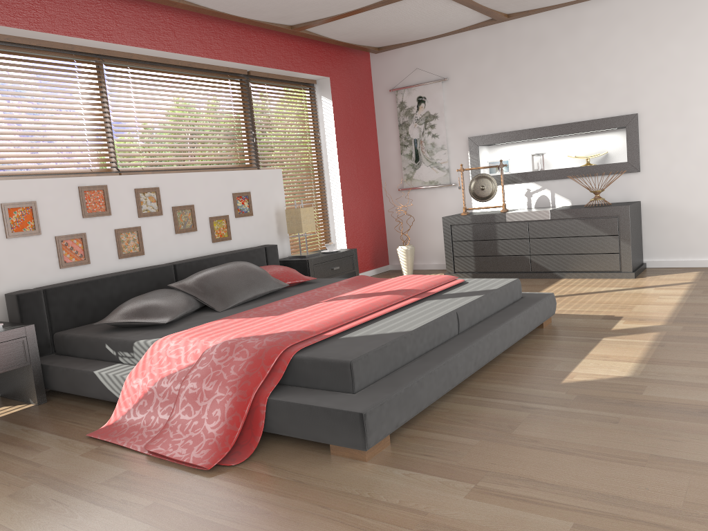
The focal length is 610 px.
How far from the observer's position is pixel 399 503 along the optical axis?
1844mm

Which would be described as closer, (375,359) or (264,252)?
(375,359)

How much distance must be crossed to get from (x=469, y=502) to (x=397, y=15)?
168 inches

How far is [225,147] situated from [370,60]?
2.33m

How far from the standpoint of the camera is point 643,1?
5219 millimetres

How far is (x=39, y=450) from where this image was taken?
2.56 m

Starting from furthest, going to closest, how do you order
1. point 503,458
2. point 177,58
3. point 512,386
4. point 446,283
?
point 177,58 > point 446,283 > point 512,386 > point 503,458

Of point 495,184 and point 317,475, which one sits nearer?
point 317,475

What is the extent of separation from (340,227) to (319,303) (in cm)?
315

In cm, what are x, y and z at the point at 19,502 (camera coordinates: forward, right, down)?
(210, -115, 81)

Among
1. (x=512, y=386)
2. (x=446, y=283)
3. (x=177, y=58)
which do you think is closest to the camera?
(x=512, y=386)

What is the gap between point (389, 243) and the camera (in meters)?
7.03

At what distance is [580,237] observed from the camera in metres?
5.27

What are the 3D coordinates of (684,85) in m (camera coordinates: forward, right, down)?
(5.14, 2.77, -1.51)

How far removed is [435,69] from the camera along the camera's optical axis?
639cm

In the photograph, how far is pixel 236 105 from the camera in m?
5.37

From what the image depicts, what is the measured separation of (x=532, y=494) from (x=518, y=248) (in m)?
3.99

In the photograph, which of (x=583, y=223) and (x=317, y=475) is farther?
(x=583, y=223)

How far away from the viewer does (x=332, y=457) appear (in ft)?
7.26

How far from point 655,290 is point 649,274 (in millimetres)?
727

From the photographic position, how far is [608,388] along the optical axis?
8.63 ft

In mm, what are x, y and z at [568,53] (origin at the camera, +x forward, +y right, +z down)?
(5622, 1969, -1943)

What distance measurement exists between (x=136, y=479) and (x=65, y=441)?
64 centimetres
